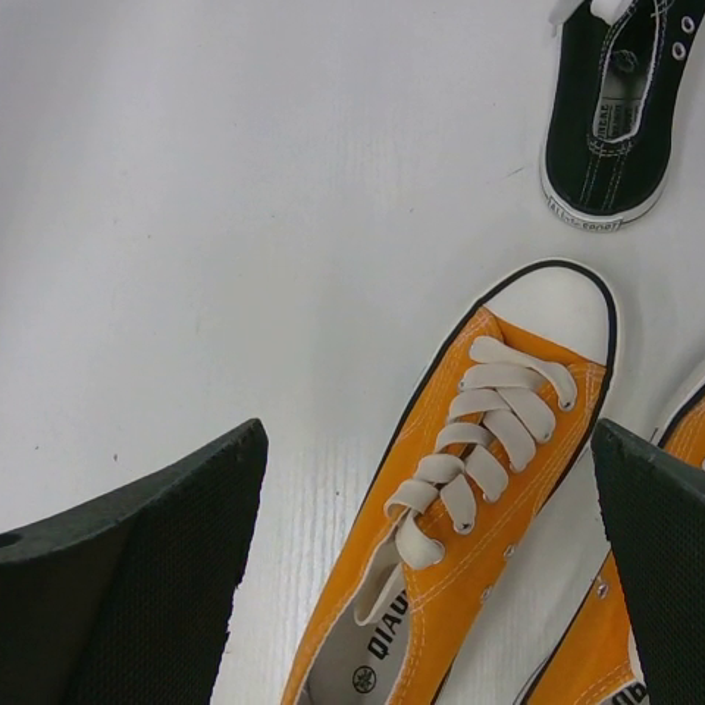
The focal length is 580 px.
Q: After releasing the black canvas sneaker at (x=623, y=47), which way in the camera image should the wrist move to get to the orange shoe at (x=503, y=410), left or right?
A: Left
Q: Suppose the orange shoe is dragged straight away from the black canvas sneaker. Which way does it move in the camera's view, left or right?
A: Left
Q: With scissors working down from the picture's top, which of the black canvas sneaker or the orange shoe do they reach first?
A: The black canvas sneaker
